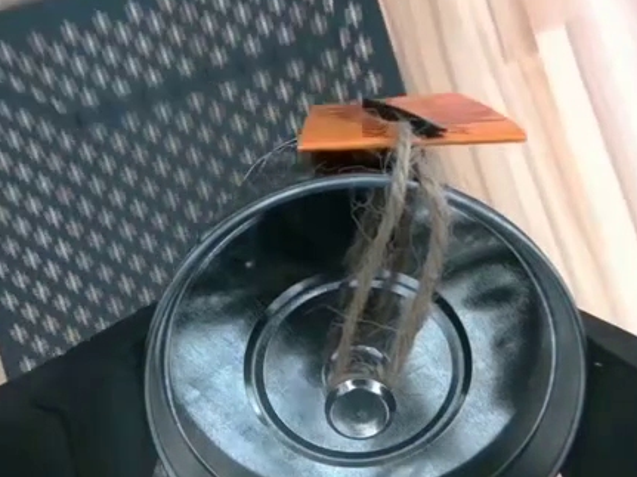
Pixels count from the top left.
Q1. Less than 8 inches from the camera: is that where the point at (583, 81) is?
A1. no

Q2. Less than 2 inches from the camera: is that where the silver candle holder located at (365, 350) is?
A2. no

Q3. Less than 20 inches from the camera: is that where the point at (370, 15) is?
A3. yes

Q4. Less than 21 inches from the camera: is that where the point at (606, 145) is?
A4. yes

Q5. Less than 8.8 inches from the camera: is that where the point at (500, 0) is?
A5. no

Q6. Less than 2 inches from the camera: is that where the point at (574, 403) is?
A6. no

